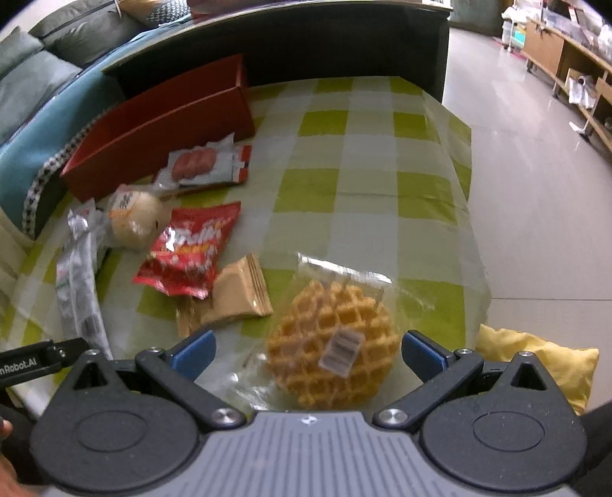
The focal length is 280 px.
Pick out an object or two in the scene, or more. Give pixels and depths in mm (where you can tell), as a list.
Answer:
- bun (134,218): 224 mm
- sausage pack (203,164): 266 mm
- packaged waffle (333,340): 155 mm
- yellow cushion (563,366)
- tan biscuit packet (237,298): 203 mm
- red snack bag (191,249): 220 mm

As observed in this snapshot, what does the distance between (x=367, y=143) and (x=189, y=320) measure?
23.9cm

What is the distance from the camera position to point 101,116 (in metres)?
0.386

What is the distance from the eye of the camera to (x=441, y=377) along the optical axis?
0.070 metres

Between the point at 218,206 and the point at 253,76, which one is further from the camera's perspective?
the point at 253,76

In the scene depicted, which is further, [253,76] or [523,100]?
[523,100]

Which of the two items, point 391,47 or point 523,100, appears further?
point 523,100

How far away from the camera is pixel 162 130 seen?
27.0 cm

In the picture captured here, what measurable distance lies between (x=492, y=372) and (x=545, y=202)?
2.531ft

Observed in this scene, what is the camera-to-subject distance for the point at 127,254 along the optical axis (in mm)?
255

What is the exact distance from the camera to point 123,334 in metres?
0.213

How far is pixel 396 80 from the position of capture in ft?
1.104

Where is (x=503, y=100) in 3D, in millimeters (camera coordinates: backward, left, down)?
(-866, -850, -717)

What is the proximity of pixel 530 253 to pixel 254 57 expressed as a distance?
25.83 inches

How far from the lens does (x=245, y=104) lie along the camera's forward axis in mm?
274

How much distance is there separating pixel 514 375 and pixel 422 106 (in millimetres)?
342

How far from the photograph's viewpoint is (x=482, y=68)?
106.6 cm

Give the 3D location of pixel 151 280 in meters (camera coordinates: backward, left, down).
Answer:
(-0.204, 0.126, 0.012)
